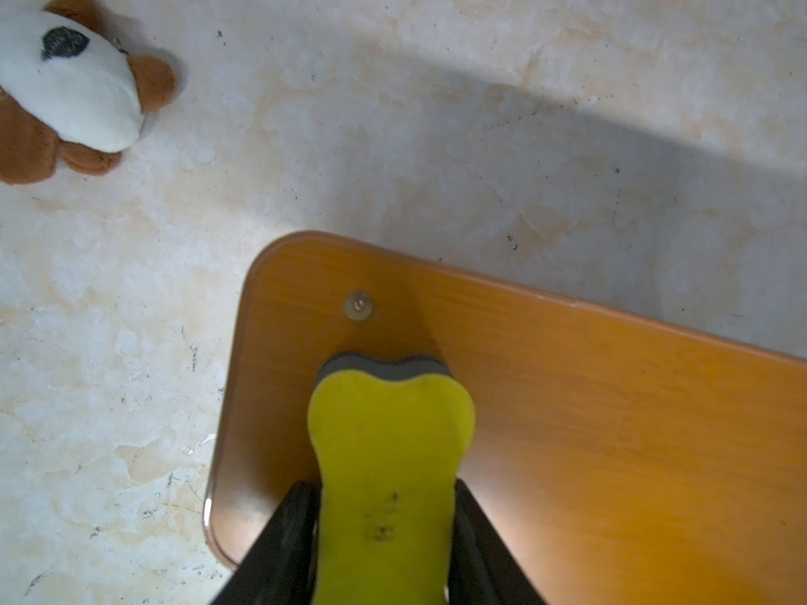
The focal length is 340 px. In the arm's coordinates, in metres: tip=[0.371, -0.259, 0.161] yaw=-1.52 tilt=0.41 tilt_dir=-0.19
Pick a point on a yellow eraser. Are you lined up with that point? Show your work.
Yellow eraser: pixel (390, 434)
Where the gripper would land: (383, 495)
Error right in the picture ≈ -0.001 m
Error up in the picture ≈ 0.026 m
Picture right, in the arm's axes = (cos(yaw), sin(yaw)) = (cos(-1.52), sin(-1.52)) = (0.051, -0.999)
Picture up, in the arm's axes = (-sin(yaw), cos(yaw)) = (0.999, 0.051)
Move = error right · picture right + error up · picture up = -0.001 · (0.051, -0.999) + 0.026 · (0.999, 0.051) = (0.026, 0.002) m
Target = tip + move = (0.371, -0.259) + (0.026, 0.002) = (0.397, -0.257) m
Length of the move = √(0.026² + 0.002²) = 0.026 m
Lined up (within 0.02 m)? 0.026 ≥ 0.02, so no
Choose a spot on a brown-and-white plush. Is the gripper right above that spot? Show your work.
Brown-and-white plush: pixel (65, 90)
Where the gripper would land: (383, 495)
Error right in the picture ≈ -0.157 m
Error up in the picture ≈ 0.152 m
Picture right, in the arm's axes = (cos(yaw), sin(yaw)) = (cos(-1.52), sin(-1.52)) = (0.051, -0.999)
Picture up, in the arm's axes = (-sin(yaw), cos(yaw)) = (0.999, 0.051)
Move = error right · picture right + error up · picture up = -0.157 · (0.051, -0.999) + 0.152 · (0.999, 0.051) = (0.144, 0.165) m
Target = tip + move = (0.371, -0.259) + (0.144, 0.165) = (0.515, -0.094) m
Length of the move = √(0.144² + 0.165²) = 0.219 m
Lined up (within 0.02 m)? 0.219 ≥ 0.02, so no
